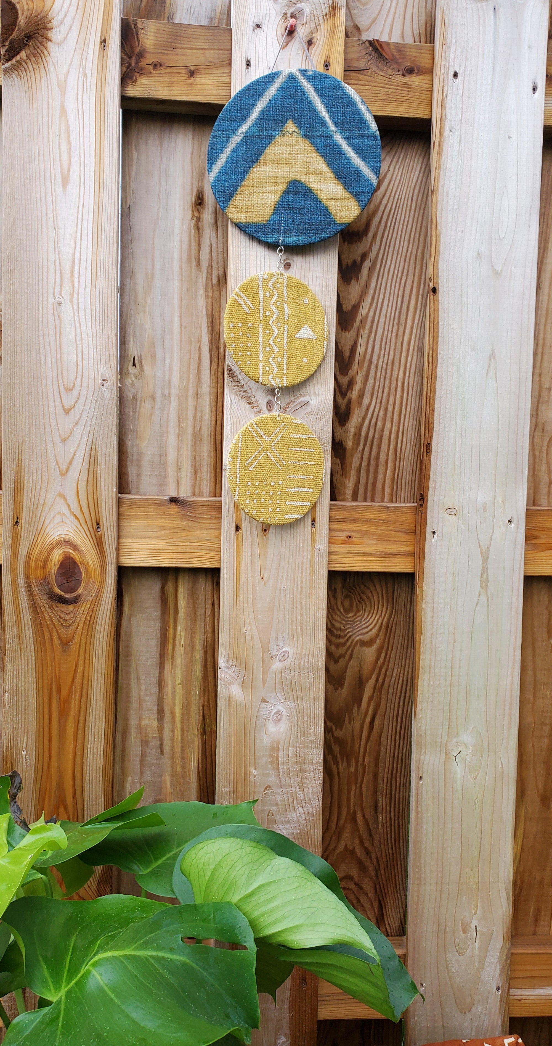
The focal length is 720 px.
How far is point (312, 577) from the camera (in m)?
1.009
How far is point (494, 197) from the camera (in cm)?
99.9
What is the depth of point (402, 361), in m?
1.053
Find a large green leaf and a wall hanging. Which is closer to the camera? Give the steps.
Large green leaf: pixel (331, 881), depth ~ 77.2 cm
Wall hanging: pixel (286, 203), depth ~ 96.2 cm
Compare the depths: 77.2 < 96.2
Answer: large green leaf
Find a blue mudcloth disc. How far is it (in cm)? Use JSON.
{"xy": [295, 157], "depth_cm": 96.1}
